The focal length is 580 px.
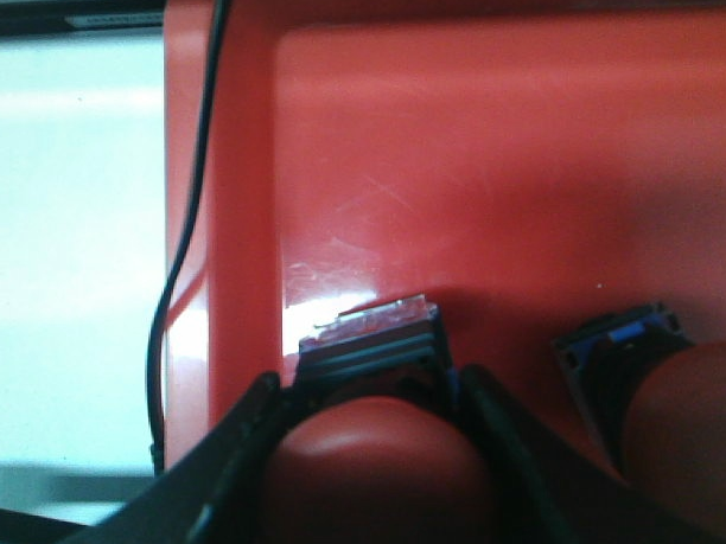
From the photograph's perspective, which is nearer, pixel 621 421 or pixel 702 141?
pixel 621 421

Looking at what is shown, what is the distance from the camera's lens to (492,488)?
0.087 m

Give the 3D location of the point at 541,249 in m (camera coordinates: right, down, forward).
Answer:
(0.055, -0.007, 0.180)

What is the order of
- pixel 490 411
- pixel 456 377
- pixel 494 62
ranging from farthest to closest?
pixel 494 62 > pixel 456 377 > pixel 490 411

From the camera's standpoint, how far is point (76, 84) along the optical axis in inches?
7.75

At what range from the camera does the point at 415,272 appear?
184 mm

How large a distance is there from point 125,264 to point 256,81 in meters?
0.074

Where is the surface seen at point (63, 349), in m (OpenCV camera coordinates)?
(-0.099, 0.025, 0.195)

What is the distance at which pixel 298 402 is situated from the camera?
10.7 centimetres

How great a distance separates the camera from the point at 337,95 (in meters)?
0.186

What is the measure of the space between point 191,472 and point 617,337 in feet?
0.369

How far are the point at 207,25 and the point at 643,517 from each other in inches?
6.02

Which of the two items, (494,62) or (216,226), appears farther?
(494,62)

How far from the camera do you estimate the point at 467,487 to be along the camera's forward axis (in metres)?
0.080

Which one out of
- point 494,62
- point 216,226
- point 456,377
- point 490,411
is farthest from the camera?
point 494,62

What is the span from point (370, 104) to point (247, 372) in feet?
0.300

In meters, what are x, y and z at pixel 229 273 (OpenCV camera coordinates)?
(-0.038, 0.000, 0.166)

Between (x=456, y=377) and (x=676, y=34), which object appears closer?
(x=456, y=377)

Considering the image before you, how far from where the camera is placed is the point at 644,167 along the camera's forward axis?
0.178m

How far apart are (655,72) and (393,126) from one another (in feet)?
0.266

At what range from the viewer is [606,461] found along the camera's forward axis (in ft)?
0.473

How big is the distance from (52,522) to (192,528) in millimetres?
120

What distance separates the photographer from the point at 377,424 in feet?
0.264
